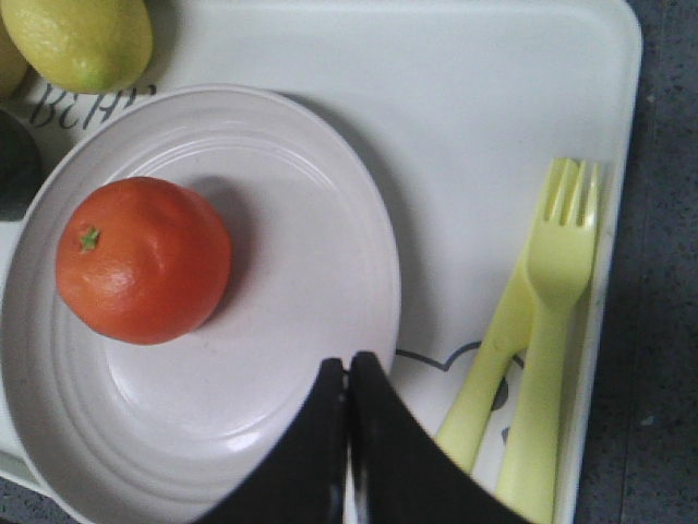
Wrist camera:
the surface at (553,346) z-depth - 199 millimetres
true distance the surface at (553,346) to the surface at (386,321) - 64 millimetres
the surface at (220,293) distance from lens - 231 millimetres
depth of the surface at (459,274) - 225 millimetres
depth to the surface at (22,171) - 274 millimetres
